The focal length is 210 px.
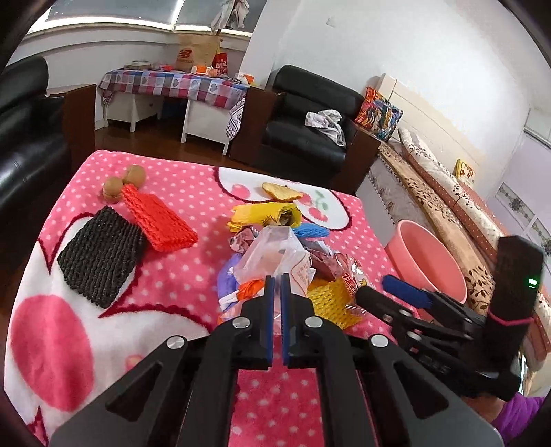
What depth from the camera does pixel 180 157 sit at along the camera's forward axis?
1262 millimetres

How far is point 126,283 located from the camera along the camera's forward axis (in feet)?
0.514

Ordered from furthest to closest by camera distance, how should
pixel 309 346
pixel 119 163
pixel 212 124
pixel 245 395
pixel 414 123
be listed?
pixel 414 123
pixel 212 124
pixel 119 163
pixel 245 395
pixel 309 346

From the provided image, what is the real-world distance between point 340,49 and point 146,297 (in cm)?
212.3

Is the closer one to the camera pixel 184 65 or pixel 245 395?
pixel 245 395

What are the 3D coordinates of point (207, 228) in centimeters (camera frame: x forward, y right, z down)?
(24.5, -8.2, 0.2)

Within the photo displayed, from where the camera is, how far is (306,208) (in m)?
0.347

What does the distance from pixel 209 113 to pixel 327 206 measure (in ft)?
4.148

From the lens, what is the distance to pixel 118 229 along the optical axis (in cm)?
17.6

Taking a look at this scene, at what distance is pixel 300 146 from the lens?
4.066ft

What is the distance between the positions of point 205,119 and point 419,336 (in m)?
1.546

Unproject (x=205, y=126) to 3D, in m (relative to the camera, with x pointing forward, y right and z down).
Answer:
(1.313, -0.500, -0.709)

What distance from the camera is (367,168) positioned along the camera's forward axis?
1.280m

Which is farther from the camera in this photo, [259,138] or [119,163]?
[259,138]

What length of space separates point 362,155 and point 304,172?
406 mm

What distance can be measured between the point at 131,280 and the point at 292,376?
0.563ft

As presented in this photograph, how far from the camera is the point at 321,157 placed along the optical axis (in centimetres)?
126.1

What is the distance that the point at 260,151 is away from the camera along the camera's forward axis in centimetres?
131.3

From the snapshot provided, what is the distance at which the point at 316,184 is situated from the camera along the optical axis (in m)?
1.401

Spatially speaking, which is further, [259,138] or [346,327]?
[259,138]

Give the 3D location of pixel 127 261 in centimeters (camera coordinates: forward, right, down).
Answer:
(15.6, -13.5, 3.2)

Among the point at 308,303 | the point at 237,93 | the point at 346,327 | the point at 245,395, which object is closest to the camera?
the point at 308,303

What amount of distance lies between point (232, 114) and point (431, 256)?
49.57 inches
